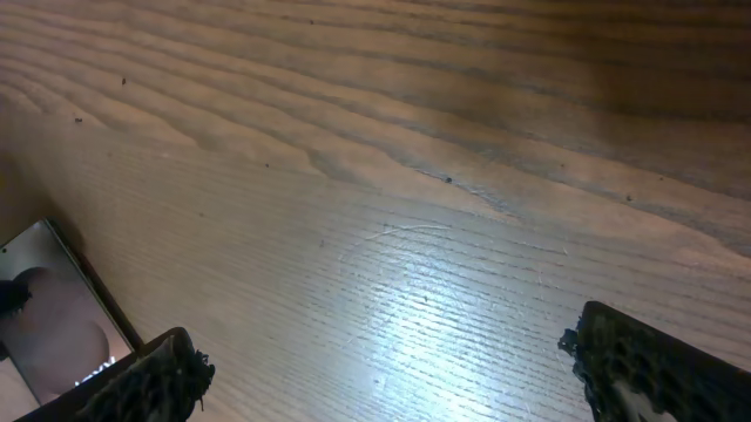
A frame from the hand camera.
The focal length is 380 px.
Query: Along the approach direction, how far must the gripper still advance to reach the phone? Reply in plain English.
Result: Moving straight along its axis, the tool tip reaches the level of the phone after 0.153 m.
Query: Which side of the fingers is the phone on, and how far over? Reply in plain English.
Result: To be in line with the phone, the fingertips should slide 0.241 m to the left.
